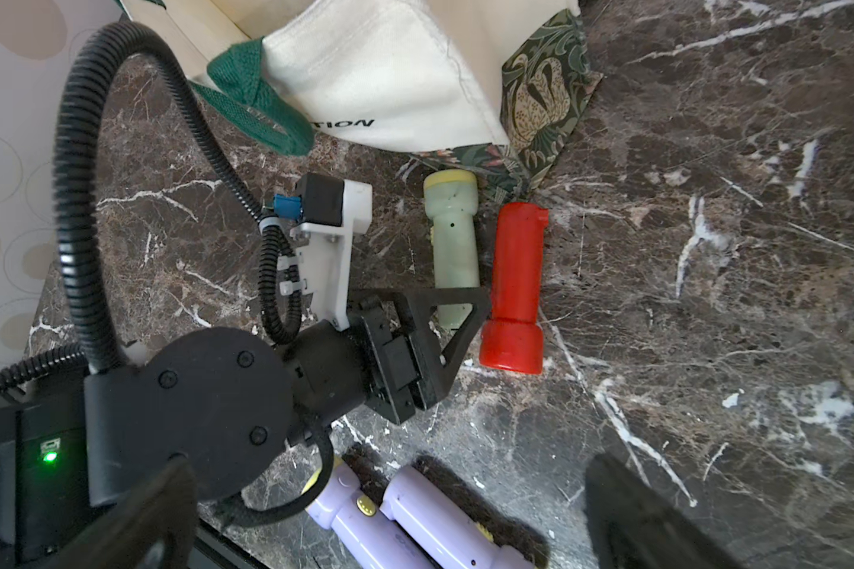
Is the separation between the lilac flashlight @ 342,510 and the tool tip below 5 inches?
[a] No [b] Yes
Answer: a
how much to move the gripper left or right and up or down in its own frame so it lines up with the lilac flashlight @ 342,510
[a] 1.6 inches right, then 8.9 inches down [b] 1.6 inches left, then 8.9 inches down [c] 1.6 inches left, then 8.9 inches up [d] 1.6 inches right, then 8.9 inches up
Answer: b
